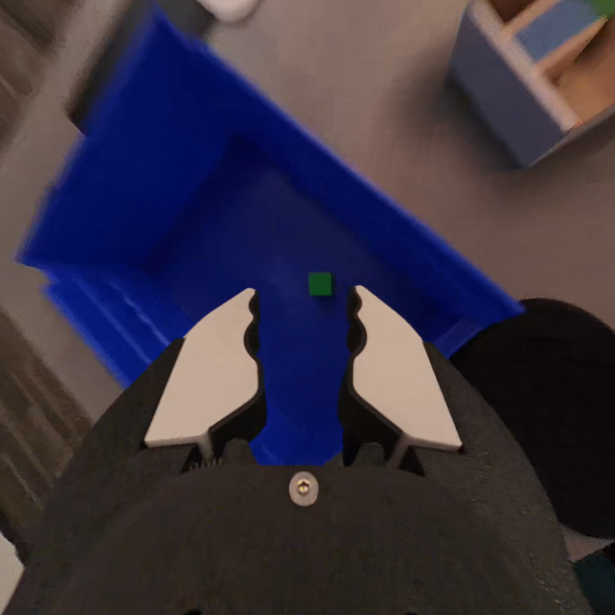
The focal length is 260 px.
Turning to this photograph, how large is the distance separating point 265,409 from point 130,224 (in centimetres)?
26.1

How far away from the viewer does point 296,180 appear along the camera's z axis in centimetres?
24.9

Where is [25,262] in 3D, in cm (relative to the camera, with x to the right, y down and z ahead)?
(-22.8, -3.6, 20.8)

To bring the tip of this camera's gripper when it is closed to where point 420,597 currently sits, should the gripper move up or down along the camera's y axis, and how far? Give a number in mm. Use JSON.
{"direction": "down", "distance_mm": 51}

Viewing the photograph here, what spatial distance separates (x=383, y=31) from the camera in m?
0.222

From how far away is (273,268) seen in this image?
0.262m

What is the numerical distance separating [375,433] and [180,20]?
41.6 centimetres

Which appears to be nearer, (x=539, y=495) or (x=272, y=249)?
(x=539, y=495)

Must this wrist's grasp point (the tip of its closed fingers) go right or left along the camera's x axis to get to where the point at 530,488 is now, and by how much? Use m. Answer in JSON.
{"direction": "right", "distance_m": 0.047}

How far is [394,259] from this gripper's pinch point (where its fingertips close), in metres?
0.104

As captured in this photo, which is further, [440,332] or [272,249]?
[272,249]

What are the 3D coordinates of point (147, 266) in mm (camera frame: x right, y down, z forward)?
(-185, -47, 299)

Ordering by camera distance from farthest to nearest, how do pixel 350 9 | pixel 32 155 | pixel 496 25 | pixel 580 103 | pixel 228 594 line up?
1. pixel 32 155
2. pixel 350 9
3. pixel 580 103
4. pixel 496 25
5. pixel 228 594

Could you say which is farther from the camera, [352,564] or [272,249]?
[272,249]

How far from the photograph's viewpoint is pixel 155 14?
16.2cm

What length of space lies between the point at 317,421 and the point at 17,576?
2.524m

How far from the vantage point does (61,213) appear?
0.203m

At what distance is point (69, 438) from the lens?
1.398 meters

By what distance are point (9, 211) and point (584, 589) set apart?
843mm

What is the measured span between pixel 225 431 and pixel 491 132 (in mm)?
280

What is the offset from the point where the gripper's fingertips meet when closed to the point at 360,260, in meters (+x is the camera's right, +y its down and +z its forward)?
(0.050, -0.035, 0.096)

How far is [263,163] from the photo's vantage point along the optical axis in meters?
0.257

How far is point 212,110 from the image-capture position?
22.6 cm

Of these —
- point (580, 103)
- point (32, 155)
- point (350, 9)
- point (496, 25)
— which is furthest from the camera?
point (32, 155)

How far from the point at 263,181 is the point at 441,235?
0.176 m

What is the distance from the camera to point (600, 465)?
7.52 inches

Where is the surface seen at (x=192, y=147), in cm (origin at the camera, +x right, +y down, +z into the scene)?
(-10.6, -14.8, 23.9)
